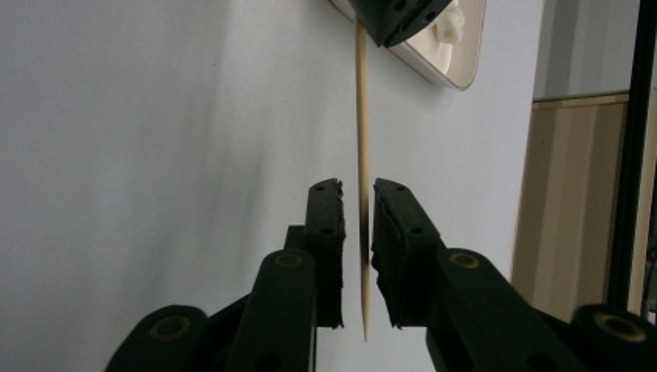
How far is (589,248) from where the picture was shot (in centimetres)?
111.1

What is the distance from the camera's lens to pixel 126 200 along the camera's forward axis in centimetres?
9.7

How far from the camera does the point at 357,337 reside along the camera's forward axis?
0.18 metres

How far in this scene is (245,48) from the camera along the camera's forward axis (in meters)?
0.12

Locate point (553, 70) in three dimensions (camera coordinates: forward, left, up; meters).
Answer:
(1.319, -0.892, 0.455)

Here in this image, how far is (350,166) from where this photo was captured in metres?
0.17

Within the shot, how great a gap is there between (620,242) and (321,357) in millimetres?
1241

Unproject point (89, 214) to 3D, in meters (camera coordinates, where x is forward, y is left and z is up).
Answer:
(0.090, 0.064, -0.008)

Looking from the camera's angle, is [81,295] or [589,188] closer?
[81,295]

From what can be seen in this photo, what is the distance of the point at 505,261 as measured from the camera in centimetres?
38.3

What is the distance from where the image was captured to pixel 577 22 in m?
1.28

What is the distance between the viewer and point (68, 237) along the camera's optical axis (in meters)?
0.09

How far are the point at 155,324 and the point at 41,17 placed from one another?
7.9cm

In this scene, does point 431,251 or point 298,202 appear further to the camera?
point 298,202

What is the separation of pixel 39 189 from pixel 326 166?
0.10 meters

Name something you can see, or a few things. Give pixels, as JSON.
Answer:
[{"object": "skewer", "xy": [361, 140]}]

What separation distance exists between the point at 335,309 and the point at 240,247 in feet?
0.19

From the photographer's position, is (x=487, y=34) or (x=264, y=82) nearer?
(x=264, y=82)
